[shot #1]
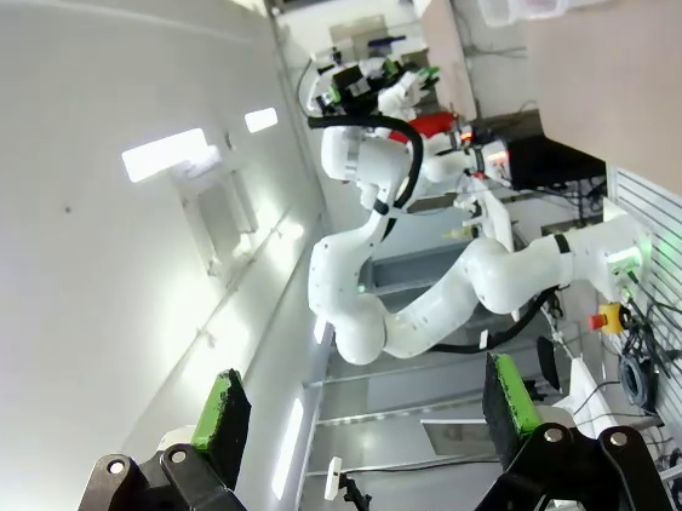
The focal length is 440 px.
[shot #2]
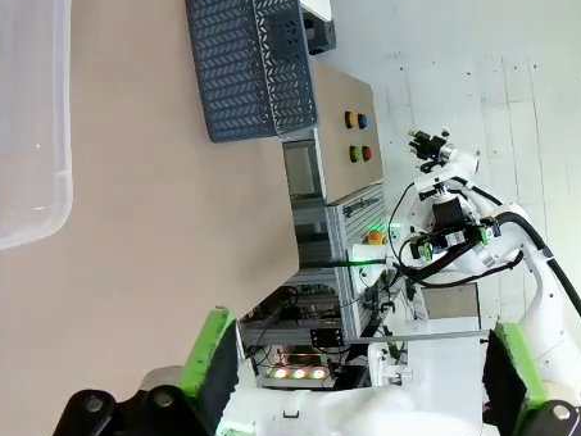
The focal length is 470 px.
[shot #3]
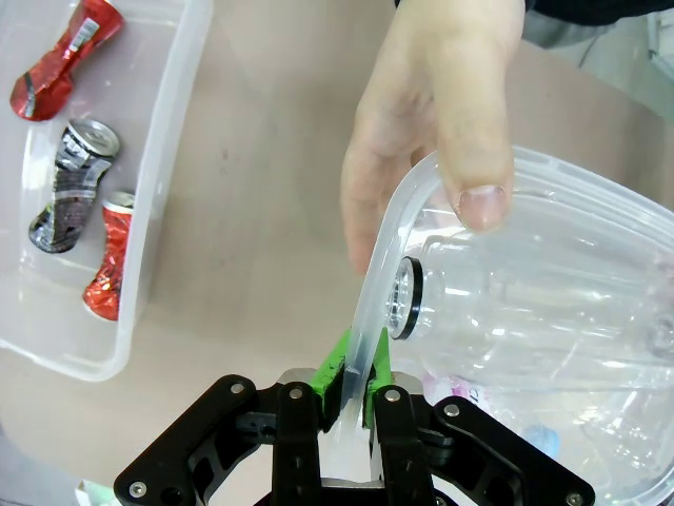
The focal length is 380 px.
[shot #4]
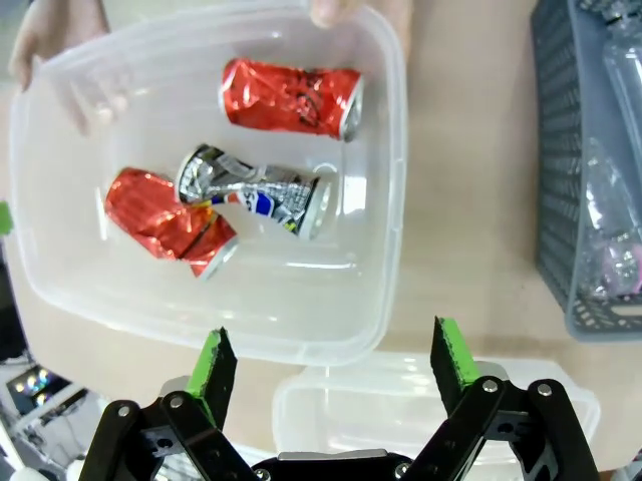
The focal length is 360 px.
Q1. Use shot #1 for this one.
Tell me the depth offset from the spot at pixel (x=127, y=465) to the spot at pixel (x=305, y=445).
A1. The distance from the camera to the spot at pixel (x=305, y=445) exceeds that to the spot at pixel (x=127, y=465) by 365 centimetres.

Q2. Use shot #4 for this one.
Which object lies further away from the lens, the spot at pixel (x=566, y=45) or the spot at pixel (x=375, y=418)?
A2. From the camera's viewpoint, the farther of the spot at pixel (x=566, y=45) and the spot at pixel (x=375, y=418) is the spot at pixel (x=375, y=418).

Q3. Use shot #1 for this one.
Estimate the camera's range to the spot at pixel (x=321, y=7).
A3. The spot at pixel (x=321, y=7) sits 606 centimetres from the camera.

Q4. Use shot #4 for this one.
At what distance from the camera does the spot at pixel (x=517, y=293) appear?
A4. The distance between the lens and the spot at pixel (x=517, y=293) is 34 centimetres.

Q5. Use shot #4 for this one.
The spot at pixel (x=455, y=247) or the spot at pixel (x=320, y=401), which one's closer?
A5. Of the spot at pixel (x=455, y=247) and the spot at pixel (x=320, y=401), the one nearer the lens is the spot at pixel (x=455, y=247).

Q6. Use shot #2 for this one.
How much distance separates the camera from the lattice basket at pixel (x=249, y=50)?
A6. The lattice basket at pixel (x=249, y=50) sits 71 centimetres from the camera.

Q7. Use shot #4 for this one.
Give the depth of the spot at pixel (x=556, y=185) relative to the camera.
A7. The range from the camera to the spot at pixel (x=556, y=185) is 26 centimetres.

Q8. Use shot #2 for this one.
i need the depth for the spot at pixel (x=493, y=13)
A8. The estimated depth of the spot at pixel (x=493, y=13) from the camera is 325 centimetres.

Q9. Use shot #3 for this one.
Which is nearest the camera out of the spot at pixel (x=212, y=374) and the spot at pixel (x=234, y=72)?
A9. Checking the spot at pixel (x=212, y=374) against the spot at pixel (x=234, y=72), the one with less depth is the spot at pixel (x=234, y=72).

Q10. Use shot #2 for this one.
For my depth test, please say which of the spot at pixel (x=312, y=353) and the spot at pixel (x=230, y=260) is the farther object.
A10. In terms of distance to the camera, between the spot at pixel (x=312, y=353) and the spot at pixel (x=230, y=260) the larger belongs to the spot at pixel (x=312, y=353).

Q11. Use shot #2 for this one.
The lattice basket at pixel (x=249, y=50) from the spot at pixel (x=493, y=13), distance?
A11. The lattice basket at pixel (x=249, y=50) and the spot at pixel (x=493, y=13) are 334 centimetres apart.

